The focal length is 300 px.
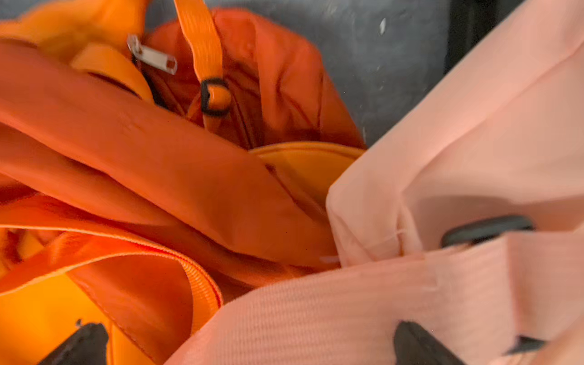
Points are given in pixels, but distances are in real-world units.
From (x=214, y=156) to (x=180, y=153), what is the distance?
0.66 inches

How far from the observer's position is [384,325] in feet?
0.34

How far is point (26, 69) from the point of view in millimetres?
119

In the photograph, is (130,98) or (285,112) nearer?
(130,98)

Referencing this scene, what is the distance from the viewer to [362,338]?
0.337ft

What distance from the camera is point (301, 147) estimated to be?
176mm

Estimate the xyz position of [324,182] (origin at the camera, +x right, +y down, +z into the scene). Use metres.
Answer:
(0.017, 0.000, 0.179)

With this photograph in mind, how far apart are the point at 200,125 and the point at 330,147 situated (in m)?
0.08

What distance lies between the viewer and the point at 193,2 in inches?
6.89

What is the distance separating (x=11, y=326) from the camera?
18.7 cm

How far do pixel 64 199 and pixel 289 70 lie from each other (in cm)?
13.5

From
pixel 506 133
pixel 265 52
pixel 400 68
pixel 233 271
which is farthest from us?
pixel 400 68

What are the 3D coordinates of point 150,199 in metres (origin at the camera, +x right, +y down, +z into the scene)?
(-0.066, 0.007, 0.133)

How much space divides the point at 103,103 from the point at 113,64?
0.160 feet

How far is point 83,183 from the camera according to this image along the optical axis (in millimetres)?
128

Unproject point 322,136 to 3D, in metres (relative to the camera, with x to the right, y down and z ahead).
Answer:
(0.017, -0.027, 0.188)

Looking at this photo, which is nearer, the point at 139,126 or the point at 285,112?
the point at 139,126

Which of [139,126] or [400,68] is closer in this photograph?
[139,126]

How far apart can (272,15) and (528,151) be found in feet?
0.58

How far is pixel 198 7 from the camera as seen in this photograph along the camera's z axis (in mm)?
177

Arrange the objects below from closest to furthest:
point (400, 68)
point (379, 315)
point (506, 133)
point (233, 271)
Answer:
point (379, 315), point (506, 133), point (233, 271), point (400, 68)

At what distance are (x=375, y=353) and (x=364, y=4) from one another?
212 mm

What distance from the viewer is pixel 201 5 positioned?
17.9 cm
